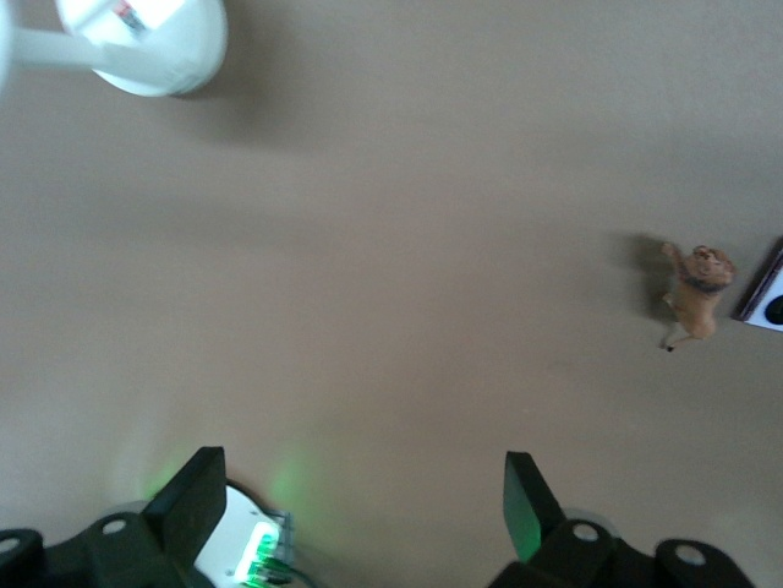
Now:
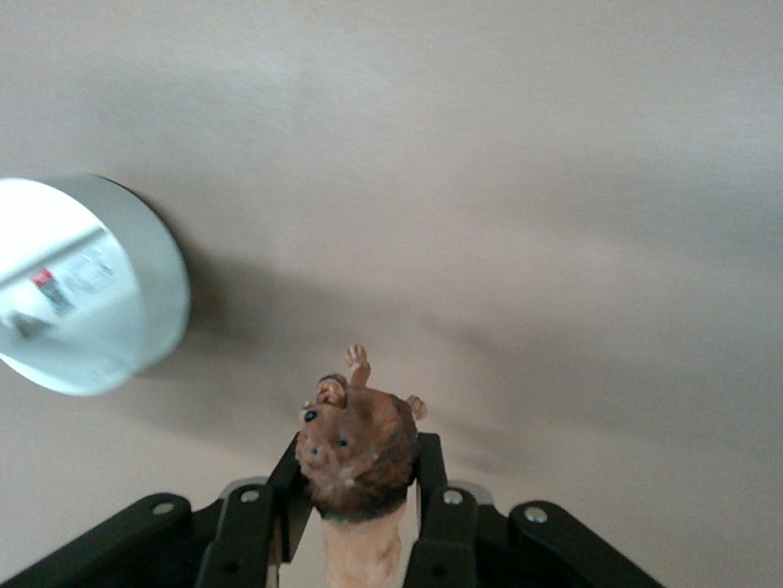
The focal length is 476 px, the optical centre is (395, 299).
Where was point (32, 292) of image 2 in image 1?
[115, 21]
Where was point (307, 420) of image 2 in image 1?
moved
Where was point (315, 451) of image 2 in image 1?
moved
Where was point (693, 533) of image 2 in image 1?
[569, 152]
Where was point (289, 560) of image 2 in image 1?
on the gripper
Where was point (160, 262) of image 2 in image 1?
out of view
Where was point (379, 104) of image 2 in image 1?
out of view
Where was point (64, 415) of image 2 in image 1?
[136, 146]
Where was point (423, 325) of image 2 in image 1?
[387, 19]
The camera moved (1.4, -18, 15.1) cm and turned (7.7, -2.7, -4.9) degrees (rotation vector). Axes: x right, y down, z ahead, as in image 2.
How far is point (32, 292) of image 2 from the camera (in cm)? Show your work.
Match in image 1: (115, 21)
Lens distortion: small
With the camera's turn undone = (115, 21) rotated by (-7.7, 2.7, 4.9) degrees = (181, 87)
Parallax in y = 87 - 292 = -205 px
Pixels from centre = 87 - 299 = -212 px
Depth = (focal length · move down - pixels from centre · move ahead) / parallax = (476 · (-18) - (-212) · 15.1) / (-205) = (-8568 - (-3201.2)) / (-205) = -5366.8 / (-205) = 26.2 cm
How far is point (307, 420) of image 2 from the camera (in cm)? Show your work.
Match in image 1: it moved, so can't triangulate
Depth ≈ 12.0 cm
